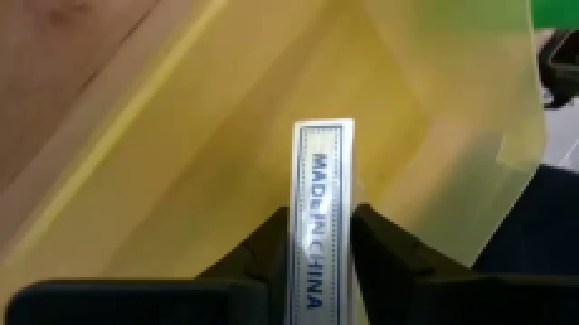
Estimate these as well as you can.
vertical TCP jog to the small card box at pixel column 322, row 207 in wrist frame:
0.016 metres up
